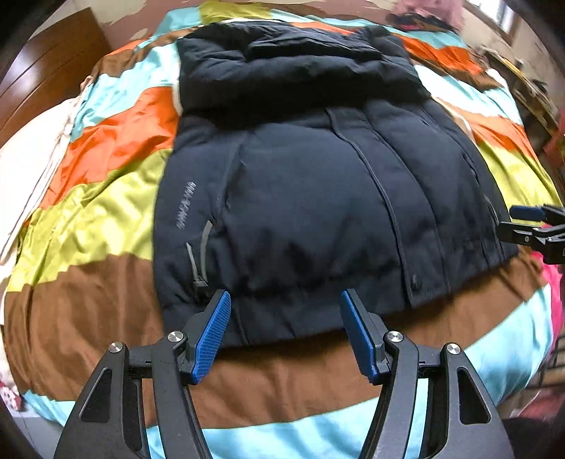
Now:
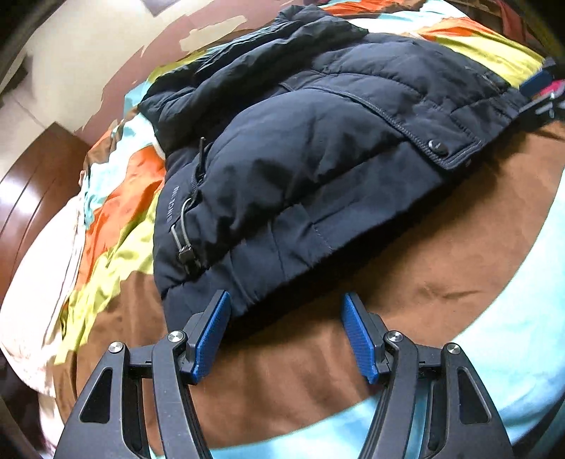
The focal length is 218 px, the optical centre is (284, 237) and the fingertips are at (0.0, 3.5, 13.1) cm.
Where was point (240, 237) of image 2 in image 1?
[252, 294]
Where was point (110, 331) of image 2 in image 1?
[85, 295]
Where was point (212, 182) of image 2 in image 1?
[243, 231]
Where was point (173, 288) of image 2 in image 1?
[179, 304]
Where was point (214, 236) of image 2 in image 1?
[231, 284]
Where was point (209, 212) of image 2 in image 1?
[232, 257]
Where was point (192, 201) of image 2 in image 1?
[215, 230]
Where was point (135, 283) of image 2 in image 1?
[126, 267]
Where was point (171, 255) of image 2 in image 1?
[184, 278]
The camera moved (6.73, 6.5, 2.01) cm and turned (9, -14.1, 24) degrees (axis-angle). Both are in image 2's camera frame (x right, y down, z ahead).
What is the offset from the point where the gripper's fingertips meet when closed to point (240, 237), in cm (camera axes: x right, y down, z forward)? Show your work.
Same point in image 1: (252, 294)
Lens distortion: small
With the camera's turn undone = (252, 294) rotated by (-9, 14.1, -24) degrees = (339, 330)
Disparity in x = 339 - 240 = 99 px
Pixels from centre = 339 - 284 = 55 px
Depth = (focal length * move right - pixels from centre * move ahead) / disparity = (218 * 6.73 - 55 * 2.01) / 99 = (1467.14 - 110.55) / 99 = 1356.59 / 99 = 13.7 cm
Right of the camera = (x - centre x) * depth / focal length = (240 - 284) * 13.7 / 218 = -2.8 cm
Down from the camera = (y - centre y) * depth / focal length = (237 - 237) * 13.7 / 218 = 0.0 cm
Offset = (right, down, depth) - fingertips = (-2.8, 0.0, 13.7) - (0.0, 3.5, 13.1) = (-2.8, -3.5, 0.6) cm
Would closing now pinch that exact spot? no
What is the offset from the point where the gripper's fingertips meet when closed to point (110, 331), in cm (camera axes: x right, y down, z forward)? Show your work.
Same point in image 1: (85, 295)
Lens distortion: too large to triangulate
Depth by eye ~ 17.7 cm
Right of the camera ~ -20.5 cm
Down from the camera ~ 11.0 cm
Offset = (right, down, depth) - fingertips = (-20.5, 11.0, 17.7) - (0.0, 3.5, 13.1) = (-20.5, 7.5, 4.6) cm
Would closing now pinch that exact spot? no
